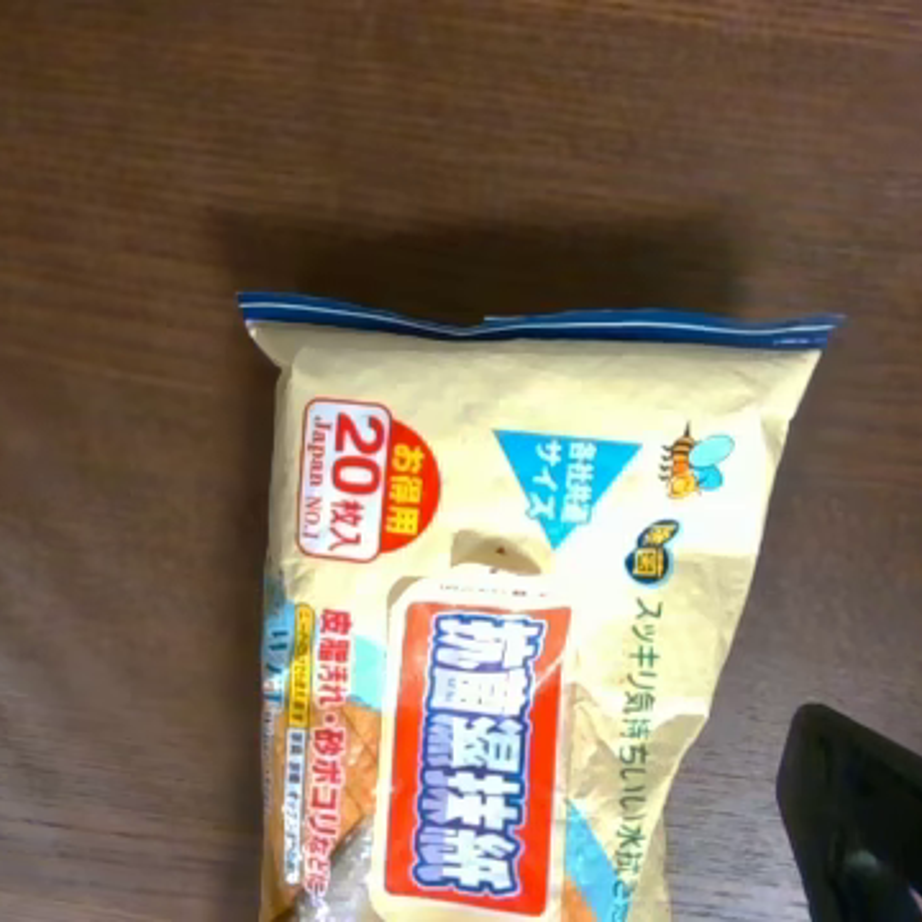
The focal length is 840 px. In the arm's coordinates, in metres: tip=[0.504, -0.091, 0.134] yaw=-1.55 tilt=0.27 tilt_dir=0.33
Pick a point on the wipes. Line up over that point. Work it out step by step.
Wipes: at (518, 669)
Going straight down, the gripper lands at: (414, 517)
Offset right in the image ≈ 0.027 m
Offset up in the image ≈ -0.039 m
Image right, in the arm's axes = (cos(yaw), sin(yaw)) = (cos(-1.55), sin(-1.55)) = (0.021, -1.000)
Image up, in the arm's axes = (-sin(yaw), cos(yaw)) = (1.000, 0.021)
Move = offset right × image right + offset up × image up = 0.027 × (0.021, -1.000) + (-0.039) × (1.000, 0.021) = (-0.038, -0.028) m
New position = tip + move = (0.504, -0.091) + (-0.038, -0.028) = (0.466, -0.119) m
Distance to move = √((-0.038)² + (-0.028)²) = 0.047 m
Lined up already (within 0.02 m)? 0.047 ≥ 0.02, so no
